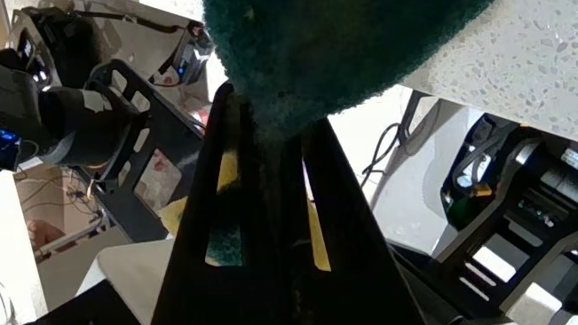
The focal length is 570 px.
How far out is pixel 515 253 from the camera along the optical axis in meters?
0.973

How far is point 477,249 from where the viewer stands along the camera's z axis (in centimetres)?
99.7

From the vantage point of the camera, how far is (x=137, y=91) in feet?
2.061

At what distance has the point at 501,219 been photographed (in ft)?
3.323

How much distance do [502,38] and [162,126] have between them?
39.5 cm

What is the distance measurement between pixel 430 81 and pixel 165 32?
1774 mm

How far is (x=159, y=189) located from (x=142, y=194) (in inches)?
1.13

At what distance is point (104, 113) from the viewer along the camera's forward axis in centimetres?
59.5

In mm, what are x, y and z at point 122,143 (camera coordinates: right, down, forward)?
(-183, -21, 612)

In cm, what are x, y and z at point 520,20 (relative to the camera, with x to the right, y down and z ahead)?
(10.8, -6.8, 28.4)

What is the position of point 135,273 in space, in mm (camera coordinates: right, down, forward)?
(-89, 63, 326)

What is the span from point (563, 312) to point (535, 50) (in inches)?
35.45

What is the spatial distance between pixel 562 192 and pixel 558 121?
2.508 ft

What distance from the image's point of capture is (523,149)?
3.334 feet

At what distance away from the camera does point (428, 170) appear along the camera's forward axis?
1148 millimetres

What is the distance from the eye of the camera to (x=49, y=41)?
7.158ft

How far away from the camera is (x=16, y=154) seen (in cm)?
52.0

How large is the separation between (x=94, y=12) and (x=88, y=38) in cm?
11.2
